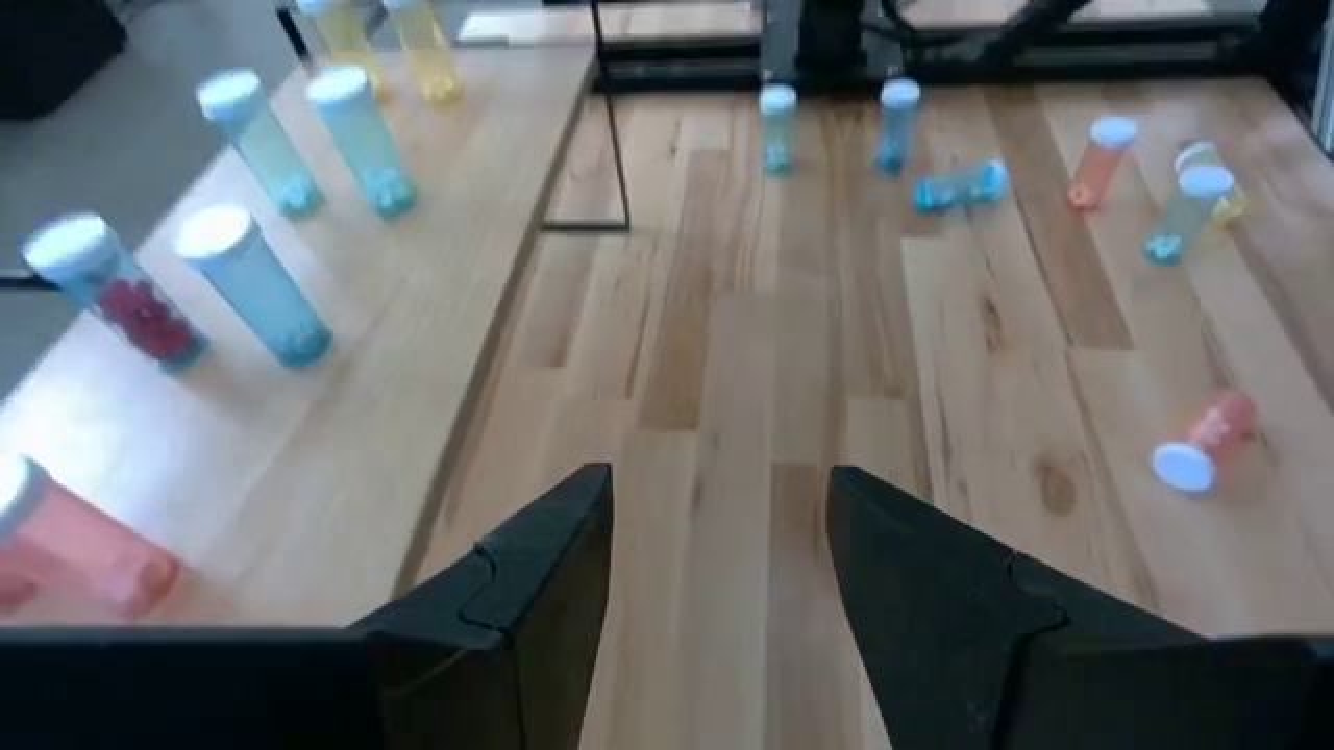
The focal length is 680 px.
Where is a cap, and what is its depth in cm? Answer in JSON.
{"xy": [1182, 465], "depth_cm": 34.4}
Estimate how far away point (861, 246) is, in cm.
48.5
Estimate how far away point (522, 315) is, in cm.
47.5
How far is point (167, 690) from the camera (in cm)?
3.4
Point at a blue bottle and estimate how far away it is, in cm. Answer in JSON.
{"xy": [340, 92], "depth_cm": 28.0}
